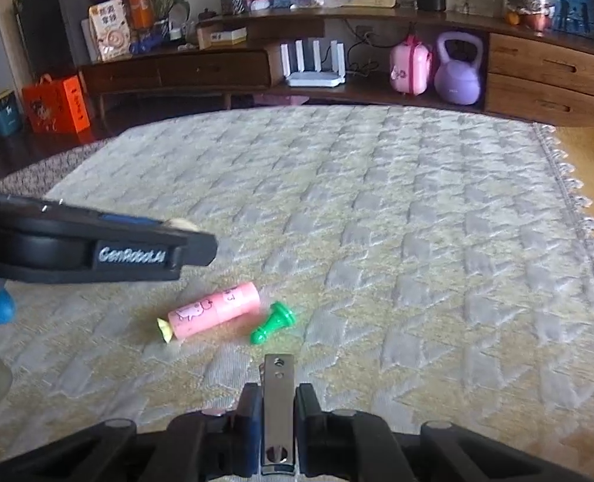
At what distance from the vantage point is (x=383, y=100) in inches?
61.41

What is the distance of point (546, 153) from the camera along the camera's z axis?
0.41 m

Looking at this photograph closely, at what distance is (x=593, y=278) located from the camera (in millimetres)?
253

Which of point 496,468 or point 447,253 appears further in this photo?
point 447,253

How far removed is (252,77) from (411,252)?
1640 millimetres

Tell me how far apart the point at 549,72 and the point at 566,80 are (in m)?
0.06

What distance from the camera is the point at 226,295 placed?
0.24 meters

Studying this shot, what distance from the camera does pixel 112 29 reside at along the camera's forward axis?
6.535ft

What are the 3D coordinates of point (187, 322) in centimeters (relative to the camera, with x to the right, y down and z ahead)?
(-6.1, 4.4, 23.5)

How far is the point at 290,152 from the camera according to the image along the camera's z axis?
0.43m

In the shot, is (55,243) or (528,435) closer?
(55,243)

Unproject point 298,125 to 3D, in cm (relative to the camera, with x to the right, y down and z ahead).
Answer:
(0.2, -13.2, 48.9)

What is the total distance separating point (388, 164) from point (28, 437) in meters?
0.36

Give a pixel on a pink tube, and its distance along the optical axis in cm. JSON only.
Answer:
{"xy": [214, 311], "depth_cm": 24.1}

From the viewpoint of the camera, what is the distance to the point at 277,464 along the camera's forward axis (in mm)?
98

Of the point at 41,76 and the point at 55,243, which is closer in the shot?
the point at 55,243

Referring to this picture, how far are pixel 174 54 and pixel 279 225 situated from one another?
1788 millimetres

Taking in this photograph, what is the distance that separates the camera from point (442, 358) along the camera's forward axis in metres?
0.21
